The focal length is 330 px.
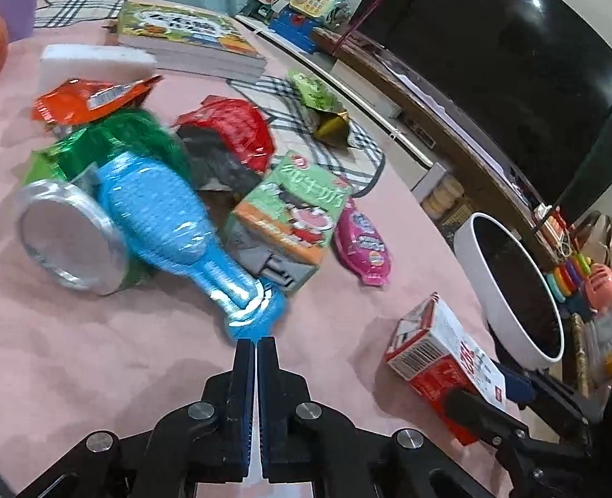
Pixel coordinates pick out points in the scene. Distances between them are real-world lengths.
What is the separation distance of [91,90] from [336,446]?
0.586 feet

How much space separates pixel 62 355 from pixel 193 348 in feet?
0.18

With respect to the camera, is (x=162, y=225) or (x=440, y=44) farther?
(x=440, y=44)

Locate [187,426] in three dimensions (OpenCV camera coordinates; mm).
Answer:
(-27, 42, 65)

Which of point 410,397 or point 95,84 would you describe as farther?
point 410,397

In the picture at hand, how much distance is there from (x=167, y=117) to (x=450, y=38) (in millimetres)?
1250

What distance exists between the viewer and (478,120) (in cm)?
106.1

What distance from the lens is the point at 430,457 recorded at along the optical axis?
0.06 metres

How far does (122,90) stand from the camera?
0.12 metres

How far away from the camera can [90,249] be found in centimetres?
10.4

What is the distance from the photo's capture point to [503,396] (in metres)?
0.16

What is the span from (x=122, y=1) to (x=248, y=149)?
1.452 ft

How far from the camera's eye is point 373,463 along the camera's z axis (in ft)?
0.21

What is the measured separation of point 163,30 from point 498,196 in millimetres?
1058

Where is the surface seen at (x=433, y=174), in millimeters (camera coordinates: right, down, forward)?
(453, -259, 1074)

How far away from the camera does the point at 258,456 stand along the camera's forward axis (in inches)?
4.42

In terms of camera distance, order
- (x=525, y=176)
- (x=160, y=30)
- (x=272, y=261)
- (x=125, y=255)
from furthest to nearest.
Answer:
(x=525, y=176)
(x=160, y=30)
(x=272, y=261)
(x=125, y=255)

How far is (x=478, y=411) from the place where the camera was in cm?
13.7

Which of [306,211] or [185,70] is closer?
[306,211]

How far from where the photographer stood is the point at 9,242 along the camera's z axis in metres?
0.10

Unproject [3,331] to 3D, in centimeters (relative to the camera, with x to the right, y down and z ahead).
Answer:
(-11.7, 3.2, 8.5)

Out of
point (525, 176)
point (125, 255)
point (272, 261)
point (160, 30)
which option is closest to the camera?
point (125, 255)

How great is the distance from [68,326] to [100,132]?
84mm
